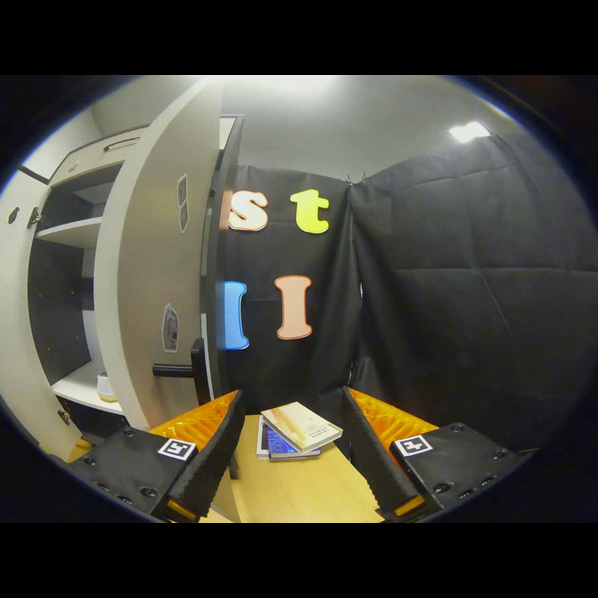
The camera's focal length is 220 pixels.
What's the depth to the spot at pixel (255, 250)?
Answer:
~83.2 centimeters
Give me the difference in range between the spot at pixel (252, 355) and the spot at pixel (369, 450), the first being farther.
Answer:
~73.2 centimeters
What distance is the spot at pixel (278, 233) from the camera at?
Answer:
~88.4 centimeters
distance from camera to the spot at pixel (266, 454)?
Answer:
~48.2 centimeters
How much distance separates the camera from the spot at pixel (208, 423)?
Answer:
~8.9 centimeters
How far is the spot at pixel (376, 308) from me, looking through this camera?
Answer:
~86.1 centimeters
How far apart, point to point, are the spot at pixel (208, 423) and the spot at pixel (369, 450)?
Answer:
~8.4 centimeters
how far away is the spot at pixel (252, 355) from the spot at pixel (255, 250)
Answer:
~48.0 centimeters
